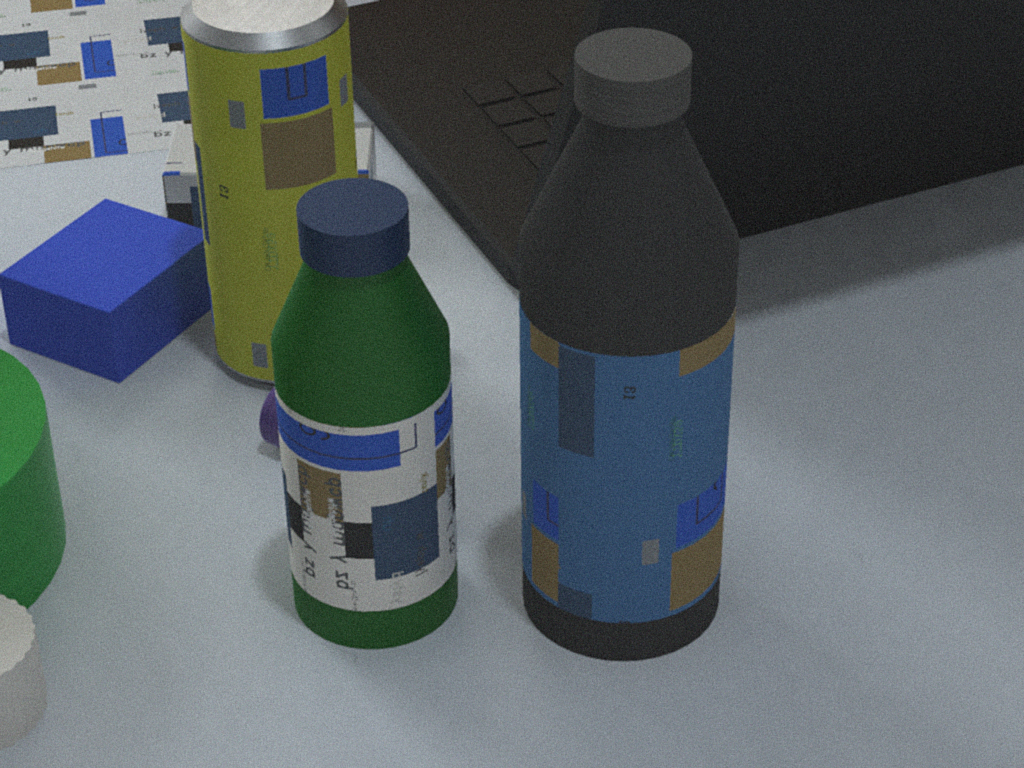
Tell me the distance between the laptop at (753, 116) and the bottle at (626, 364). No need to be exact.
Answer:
20 cm
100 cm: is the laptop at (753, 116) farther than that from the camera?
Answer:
no
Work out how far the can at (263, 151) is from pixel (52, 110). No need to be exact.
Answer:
25 cm
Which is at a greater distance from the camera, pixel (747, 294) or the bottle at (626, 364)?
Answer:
pixel (747, 294)
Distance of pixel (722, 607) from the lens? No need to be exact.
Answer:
66 cm
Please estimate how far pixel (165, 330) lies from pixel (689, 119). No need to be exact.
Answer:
20 cm
